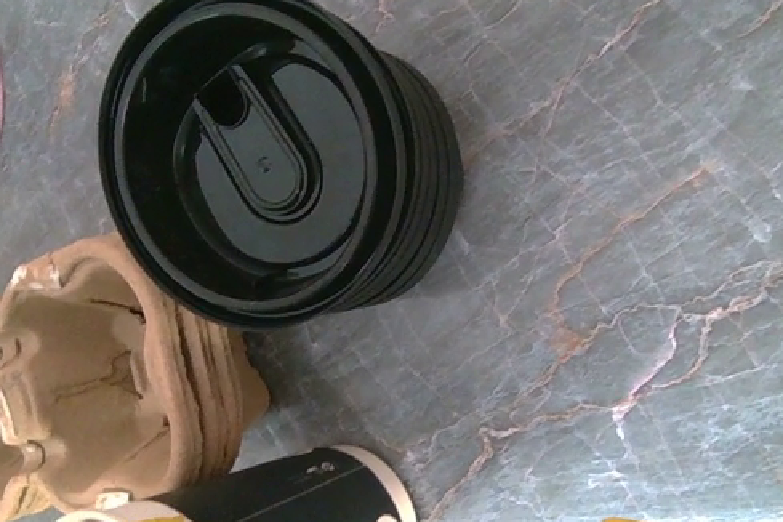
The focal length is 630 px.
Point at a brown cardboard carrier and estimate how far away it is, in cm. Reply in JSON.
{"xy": [47, 381], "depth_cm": 25.9}
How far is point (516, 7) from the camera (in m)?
0.205
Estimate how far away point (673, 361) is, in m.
0.194
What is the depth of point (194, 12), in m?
0.157
